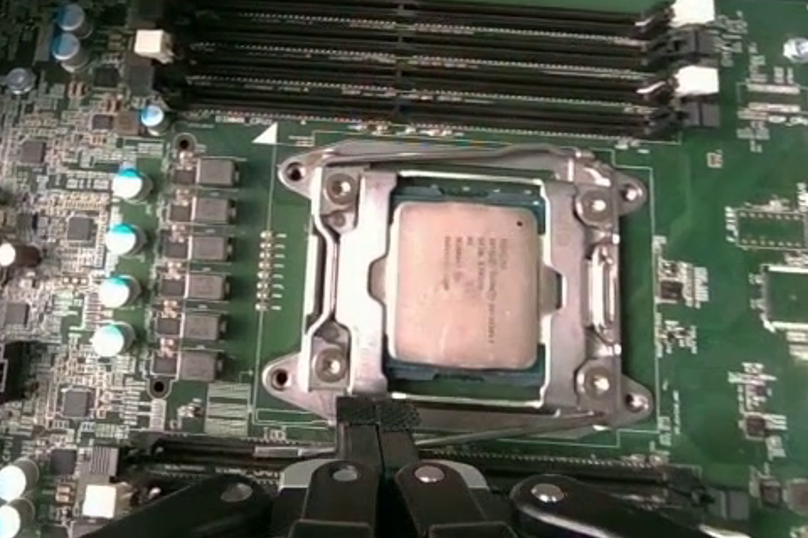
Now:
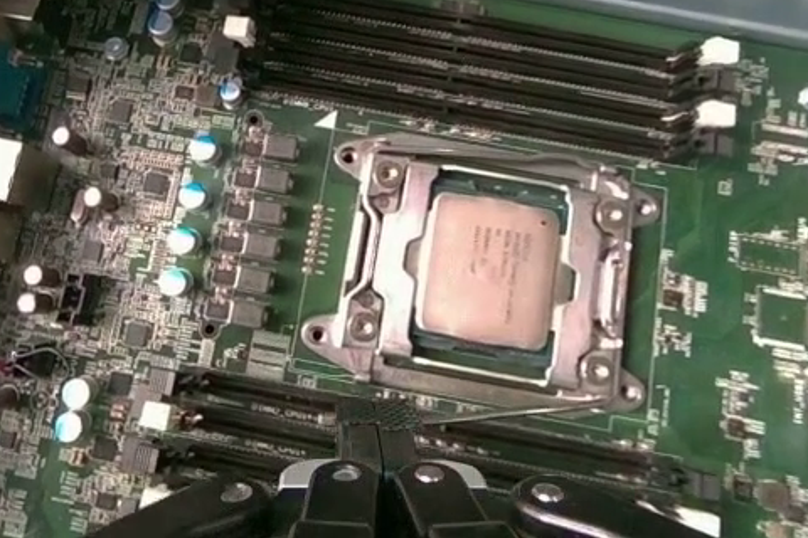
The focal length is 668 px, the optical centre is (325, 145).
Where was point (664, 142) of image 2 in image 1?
[643, 116]
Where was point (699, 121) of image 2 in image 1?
[679, 90]
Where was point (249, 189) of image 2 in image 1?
[187, 223]
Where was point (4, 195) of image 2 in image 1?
out of view
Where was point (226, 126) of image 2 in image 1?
[154, 155]
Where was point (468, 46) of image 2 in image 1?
[416, 34]
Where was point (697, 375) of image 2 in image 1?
[707, 373]
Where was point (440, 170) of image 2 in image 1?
[398, 177]
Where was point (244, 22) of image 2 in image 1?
[158, 36]
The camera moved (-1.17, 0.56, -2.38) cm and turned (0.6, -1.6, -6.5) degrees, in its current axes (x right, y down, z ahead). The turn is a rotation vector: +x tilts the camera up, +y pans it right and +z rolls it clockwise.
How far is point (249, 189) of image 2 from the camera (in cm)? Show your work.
Same point in image 1: (187, 223)
Lens distortion: small
Corrected for the turn = (187, 223) rotated by (-0.6, 1.6, 6.5) degrees = (198, 215)
Disparity in x = 198 - 249 = -51 px
Pixels from centre = 198 - 325 = -127 px
Depth = (focal length * move right - pixels from centre * move ahead) / disparity = (668 * (-1.17) - (-127) * (-2.38)) / (-51) = (-781.56 - 302.26) / (-51) = -1083.82 / (-51) = 21.3 cm
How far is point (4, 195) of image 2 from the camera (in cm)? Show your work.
Same point in image 1: out of view, so can't triangulate
Depth by eye ~ 18.0 cm
